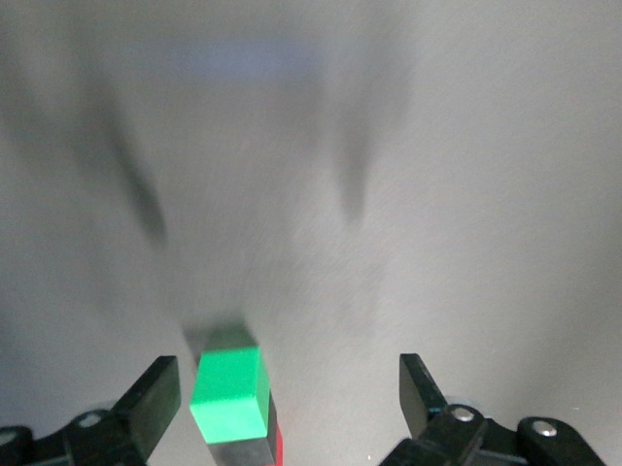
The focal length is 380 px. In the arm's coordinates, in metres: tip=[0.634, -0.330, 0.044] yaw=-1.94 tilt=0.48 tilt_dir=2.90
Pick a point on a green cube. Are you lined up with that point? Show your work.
Green cube: at (229, 403)
Spot straight below the gripper: (288, 304)
Error right in the image: about -0.032 m
Error up in the image: about -0.028 m
Image right, in the arm's axes = (cos(yaw), sin(yaw)) = (cos(-1.94), sin(-1.94)) = (-0.361, -0.933)
Image up, in the arm's axes = (-sin(yaw), cos(yaw)) = (0.933, -0.361)
Move = error right * image right + error up * image up = -0.032 * (-0.361, -0.933) + (-0.028) * (0.933, -0.361) = (-0.015, 0.040) m
New position = tip + move = (0.634, -0.330) + (-0.015, 0.040) = (0.619, -0.290) m
Length of the move = sqrt((-0.015)^2 + 0.040^2) = 0.043 m
Lined up (within 0.02 m)? 0.043 >= 0.02, so no
